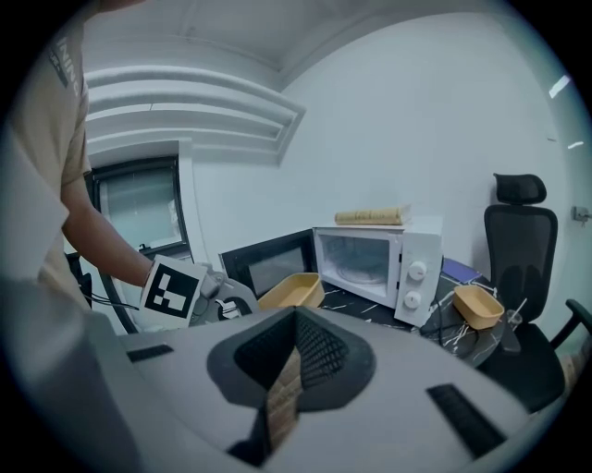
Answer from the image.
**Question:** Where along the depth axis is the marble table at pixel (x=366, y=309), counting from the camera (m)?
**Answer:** In camera coordinates, the marble table at pixel (x=366, y=309) has a depth of 0.39 m.

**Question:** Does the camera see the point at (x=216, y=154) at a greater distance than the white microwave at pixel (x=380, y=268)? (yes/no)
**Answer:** Yes.

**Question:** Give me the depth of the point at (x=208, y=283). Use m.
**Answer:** The distance from the camera to the point at (x=208, y=283) comes out to 0.16 m.

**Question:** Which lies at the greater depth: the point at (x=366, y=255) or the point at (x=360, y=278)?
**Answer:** Seen from the camera, of the point at (x=366, y=255) and the point at (x=360, y=278) the further one is the point at (x=366, y=255).

